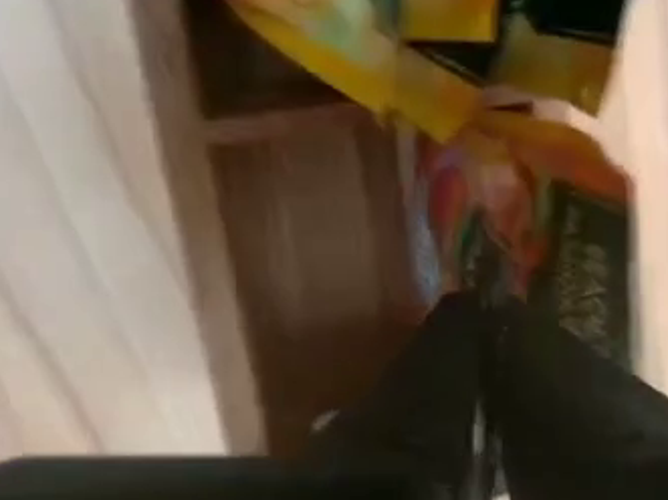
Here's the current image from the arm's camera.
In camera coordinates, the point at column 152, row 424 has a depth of 19.4 cm.
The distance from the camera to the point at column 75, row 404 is 18.8 cm.
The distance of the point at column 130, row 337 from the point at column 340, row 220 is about 6.7 cm.
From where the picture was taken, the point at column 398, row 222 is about 16.1 cm away.
